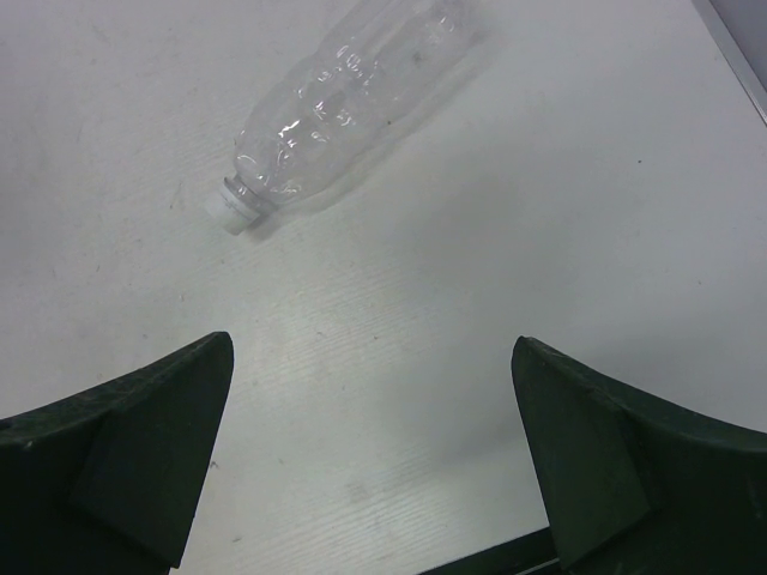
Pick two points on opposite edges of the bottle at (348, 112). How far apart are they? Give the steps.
True span ≈ 7.3 cm
Edges: (299, 63), (378, 142)
Span in pixels = √((378 - 299)² + (142 - 63)²) = 112 px
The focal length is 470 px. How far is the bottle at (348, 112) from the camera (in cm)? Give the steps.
Distance = focal length · true span / span in pixels = 470 · 7.3 / 112 = 30.6 cm
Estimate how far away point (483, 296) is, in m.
0.301
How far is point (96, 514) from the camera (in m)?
0.077
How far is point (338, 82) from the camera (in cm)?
27.8
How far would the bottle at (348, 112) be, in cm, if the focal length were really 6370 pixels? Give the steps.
Distance = focal length · true span / span in pixels = 6370 · 7.3 / 112 = 415.2 cm
